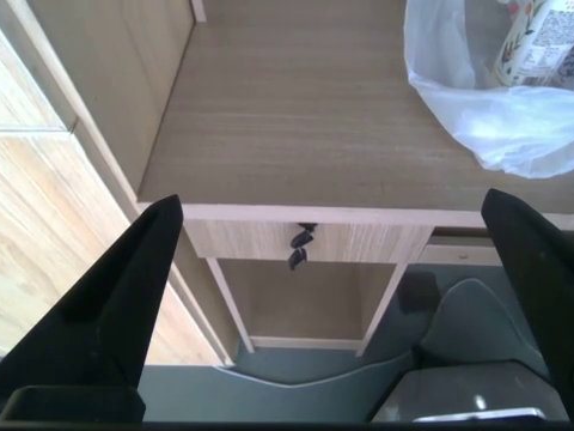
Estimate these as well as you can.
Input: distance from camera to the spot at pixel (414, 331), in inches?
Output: Approximately 40.1 in.
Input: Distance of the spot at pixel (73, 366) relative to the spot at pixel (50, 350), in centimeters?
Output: Approximately 0.6 cm.
